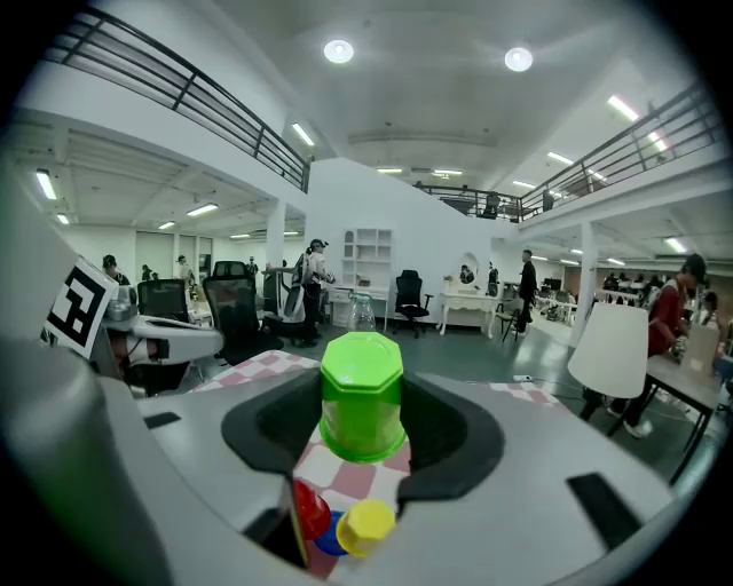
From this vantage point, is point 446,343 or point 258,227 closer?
point 446,343

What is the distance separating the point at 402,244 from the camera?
3.248 m

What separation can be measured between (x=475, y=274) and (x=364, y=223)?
95.46 inches

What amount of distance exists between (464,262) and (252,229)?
5.931 meters

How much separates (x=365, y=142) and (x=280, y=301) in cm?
638.6

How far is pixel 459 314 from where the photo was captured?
3176 mm

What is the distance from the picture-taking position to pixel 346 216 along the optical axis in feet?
11.204

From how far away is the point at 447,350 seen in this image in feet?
7.752

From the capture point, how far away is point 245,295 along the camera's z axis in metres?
1.517

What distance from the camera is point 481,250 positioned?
2.991m

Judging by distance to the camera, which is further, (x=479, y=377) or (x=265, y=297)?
(x=265, y=297)

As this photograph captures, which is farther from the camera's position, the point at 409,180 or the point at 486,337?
the point at 409,180

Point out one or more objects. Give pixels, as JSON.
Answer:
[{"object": "red cup", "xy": [306, 508]}]

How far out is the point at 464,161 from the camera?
5402 mm

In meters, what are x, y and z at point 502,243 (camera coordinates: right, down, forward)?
(4.459, -1.434, 4.564)

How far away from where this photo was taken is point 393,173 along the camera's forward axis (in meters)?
6.761

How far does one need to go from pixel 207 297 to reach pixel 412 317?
291.8 centimetres

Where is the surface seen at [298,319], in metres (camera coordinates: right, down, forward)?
(-0.944, 0.470, 2.446)
